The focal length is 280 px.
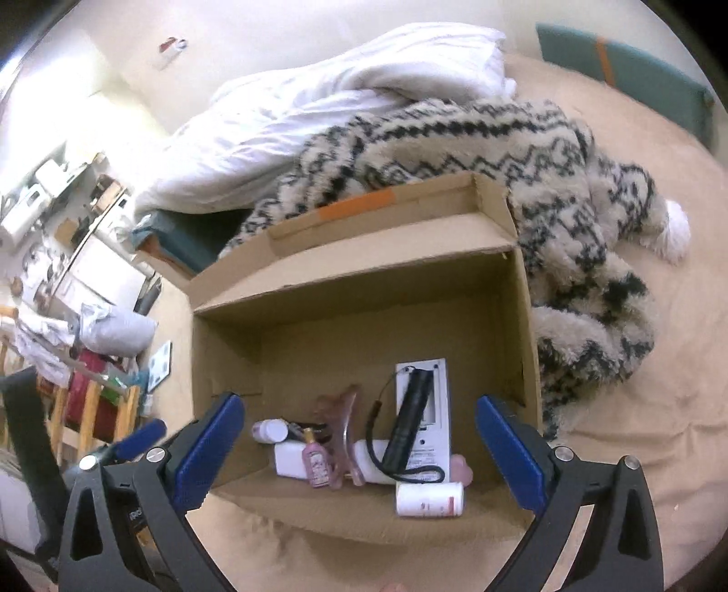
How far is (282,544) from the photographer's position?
0.761 feet

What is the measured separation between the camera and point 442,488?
169 millimetres

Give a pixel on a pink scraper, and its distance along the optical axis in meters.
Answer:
(344, 410), 0.271 meters

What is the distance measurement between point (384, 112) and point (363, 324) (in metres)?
0.46

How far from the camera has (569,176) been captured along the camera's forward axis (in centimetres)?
22.3

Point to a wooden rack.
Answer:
(89, 416)

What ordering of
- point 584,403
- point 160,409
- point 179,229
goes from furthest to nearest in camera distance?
point 160,409 → point 179,229 → point 584,403

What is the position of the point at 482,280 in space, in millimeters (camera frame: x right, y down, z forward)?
(93, -28, 202)

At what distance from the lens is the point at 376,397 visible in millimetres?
266

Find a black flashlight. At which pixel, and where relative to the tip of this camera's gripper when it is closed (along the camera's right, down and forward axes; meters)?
(407, 421), offset (0.035, 0.047, 0.080)

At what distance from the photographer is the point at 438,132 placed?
0.31 metres

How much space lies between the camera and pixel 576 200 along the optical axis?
21.9cm

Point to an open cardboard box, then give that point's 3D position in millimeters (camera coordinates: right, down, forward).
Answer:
[364, 283], at (2, -24, 201)

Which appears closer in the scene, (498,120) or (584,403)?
(584,403)

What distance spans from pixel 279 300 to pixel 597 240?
0.31 m

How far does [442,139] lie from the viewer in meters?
0.31

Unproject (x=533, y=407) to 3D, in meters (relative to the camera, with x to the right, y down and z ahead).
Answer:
(0.100, 0.053, 0.136)

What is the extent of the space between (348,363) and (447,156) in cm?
29.0

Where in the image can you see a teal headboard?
[628,73]

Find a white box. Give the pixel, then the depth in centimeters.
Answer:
[291,460], 26.3 centimeters

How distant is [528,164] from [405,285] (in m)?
0.25

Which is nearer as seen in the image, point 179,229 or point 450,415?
point 450,415

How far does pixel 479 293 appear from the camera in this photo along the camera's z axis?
0.24 metres
